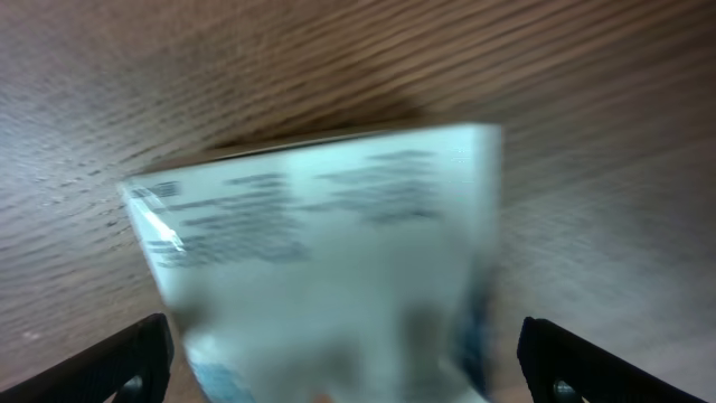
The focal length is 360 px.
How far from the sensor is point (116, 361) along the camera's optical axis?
0.235ft

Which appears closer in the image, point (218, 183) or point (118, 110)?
point (218, 183)

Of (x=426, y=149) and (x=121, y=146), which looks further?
(x=121, y=146)

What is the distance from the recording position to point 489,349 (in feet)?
0.449

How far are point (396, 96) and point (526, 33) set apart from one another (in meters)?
0.042

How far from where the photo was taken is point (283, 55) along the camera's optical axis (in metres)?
0.106

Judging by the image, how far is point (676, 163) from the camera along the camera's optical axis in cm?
11.9

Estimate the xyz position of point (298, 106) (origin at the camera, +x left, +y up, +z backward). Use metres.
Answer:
(0.017, 0.028, -0.110)

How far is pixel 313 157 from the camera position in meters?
0.085

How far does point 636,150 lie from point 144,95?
0.511 feet

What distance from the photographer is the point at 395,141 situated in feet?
0.281

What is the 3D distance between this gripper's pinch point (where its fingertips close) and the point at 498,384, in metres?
0.083

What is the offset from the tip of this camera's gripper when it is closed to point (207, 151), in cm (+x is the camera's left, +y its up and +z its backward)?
(4.6, 5.0, -1.8)

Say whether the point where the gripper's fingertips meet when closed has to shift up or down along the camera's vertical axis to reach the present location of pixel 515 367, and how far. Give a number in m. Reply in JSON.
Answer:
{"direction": "down", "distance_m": 0.030}

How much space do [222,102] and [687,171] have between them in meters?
0.152

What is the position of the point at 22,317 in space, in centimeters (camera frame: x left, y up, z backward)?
(11.8, -4.2, -12.8)

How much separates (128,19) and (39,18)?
0.080 feet

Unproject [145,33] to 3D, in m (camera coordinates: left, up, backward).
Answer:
(0.060, 0.048, -0.103)

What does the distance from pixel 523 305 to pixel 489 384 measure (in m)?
0.036

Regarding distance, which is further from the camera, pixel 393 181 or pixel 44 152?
pixel 44 152

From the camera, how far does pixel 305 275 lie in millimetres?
92

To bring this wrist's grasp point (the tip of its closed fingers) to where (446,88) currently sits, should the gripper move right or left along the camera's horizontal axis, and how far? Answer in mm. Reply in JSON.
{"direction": "right", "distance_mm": 28}

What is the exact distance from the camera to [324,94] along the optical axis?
0.359 feet

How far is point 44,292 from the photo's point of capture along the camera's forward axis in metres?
0.125

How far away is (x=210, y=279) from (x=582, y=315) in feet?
0.428
